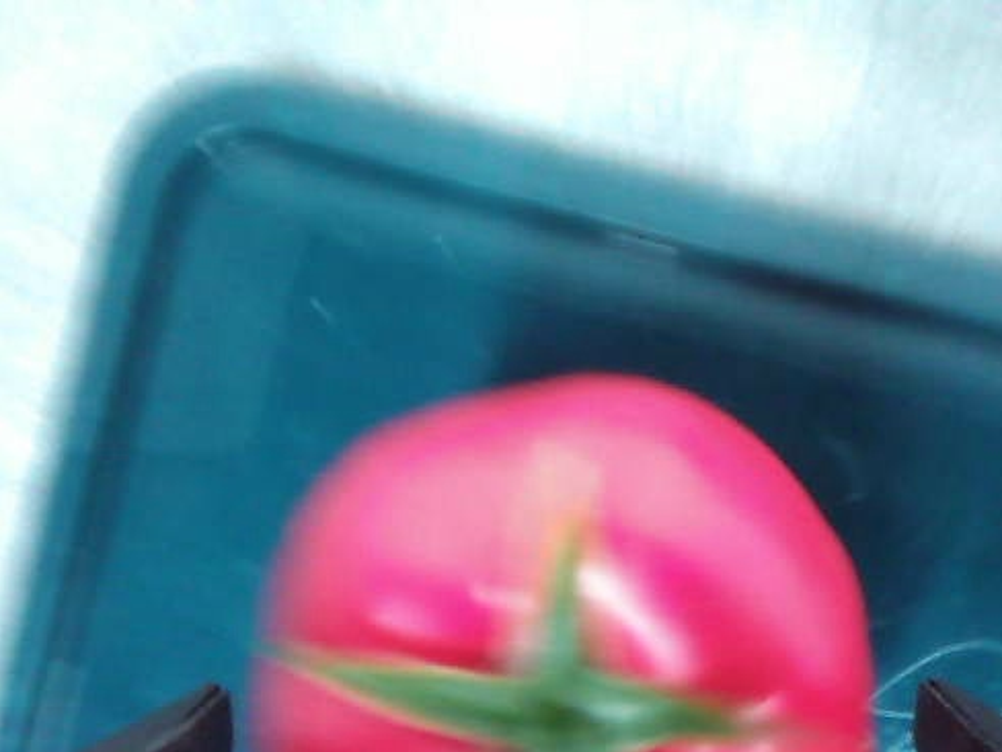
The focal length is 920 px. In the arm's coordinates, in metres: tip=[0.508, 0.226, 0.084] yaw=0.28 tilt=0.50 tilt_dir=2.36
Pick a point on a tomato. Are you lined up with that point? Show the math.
Tomato: pixel (563, 683)
Spot straight below the gripper: (580, 713)
Error right in the picture ≈ 0.005 m
Error up in the picture ≈ 0.008 m
Picture right, in the arm's axes = (cos(yaw), sin(yaw)) = (cos(0.28), sin(0.28)) = (0.961, 0.276)
Picture up, in the arm's axes = (-sin(yaw), cos(yaw)) = (-0.276, 0.961)
Move = error right * picture right + error up * picture up = 0.005 * (0.961, 0.276) + 0.008 * (-0.276, 0.961) = (0.003, 0.009) m
New position = tip + move = (0.508, 0.226) + (0.003, 0.009) = (0.511, 0.235) m
Distance to move = sqrt(0.003^2 + 0.009^2) = 0.009 m
Lined up (within 0.02 m)? 0.009 < 0.02, so yes
